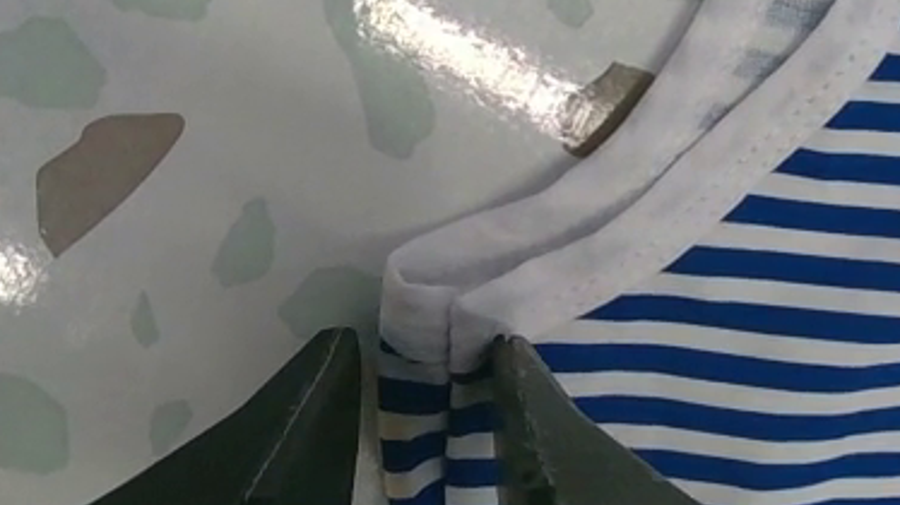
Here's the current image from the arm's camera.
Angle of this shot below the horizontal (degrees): 72
